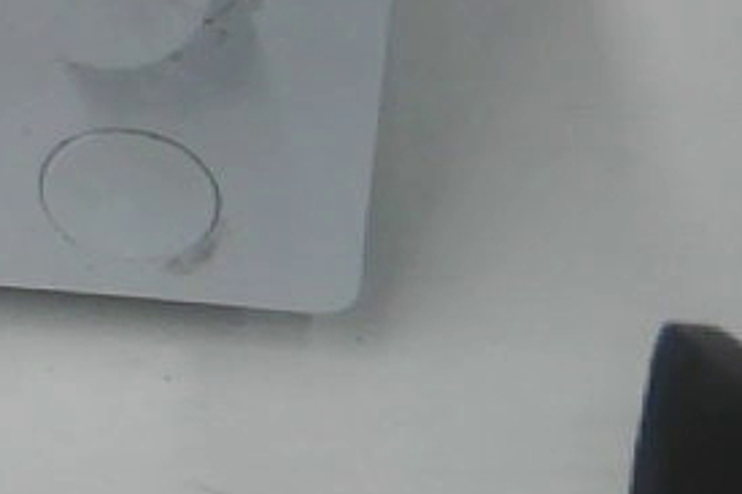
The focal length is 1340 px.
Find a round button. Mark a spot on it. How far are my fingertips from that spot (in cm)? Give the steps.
Where the fingertips would meet: pixel (251, 423), depth ≈ 12.0 cm
Round button: pixel (130, 198), depth ≈ 26.3 cm
Forward = object depth − fingertip depth = 26.3 − 12.0 = 14.3 cm
Right of the fingertips ≈ -2.3 cm
Down from the fingertips ≈ -0.7 cm
Distance = √(forward² + right² + down²) = √(14.3² + (-2.3)² + (-0.7)²) = 14.5 cm
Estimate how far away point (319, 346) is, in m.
0.29
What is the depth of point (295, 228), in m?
0.27
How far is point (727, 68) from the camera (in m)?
0.39
